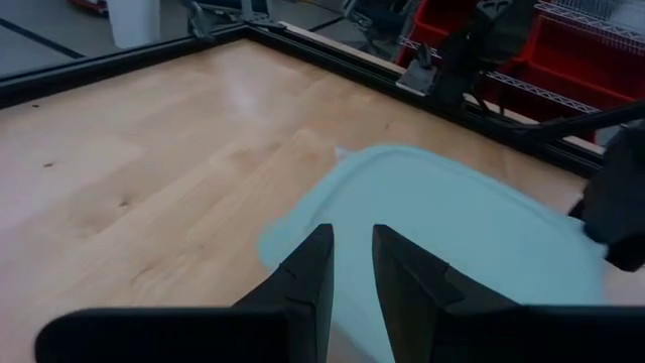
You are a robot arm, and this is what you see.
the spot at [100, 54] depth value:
36.7 cm
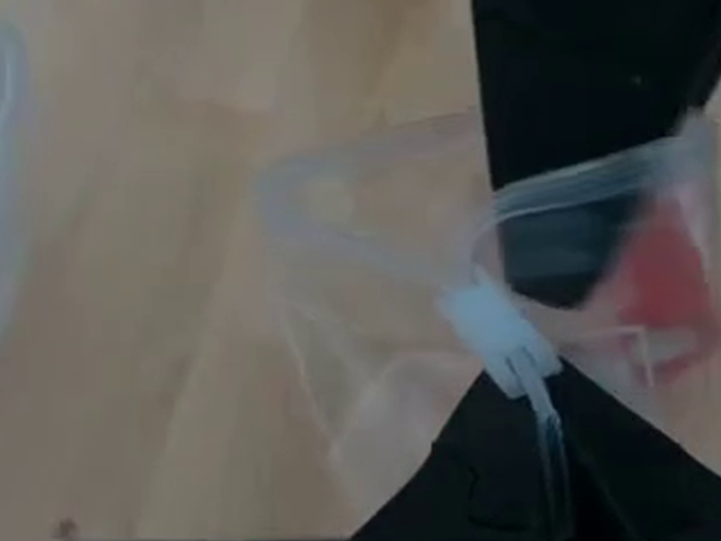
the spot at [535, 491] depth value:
6.5 cm
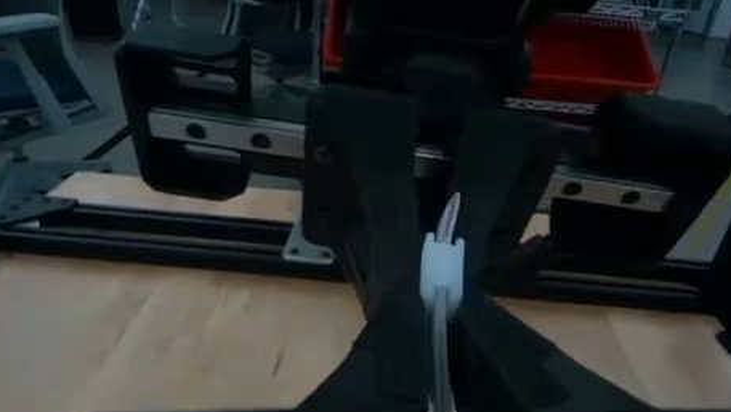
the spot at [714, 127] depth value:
15.1 cm
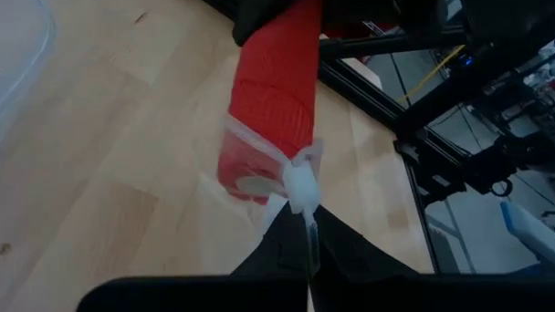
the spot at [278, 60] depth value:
13.7 cm
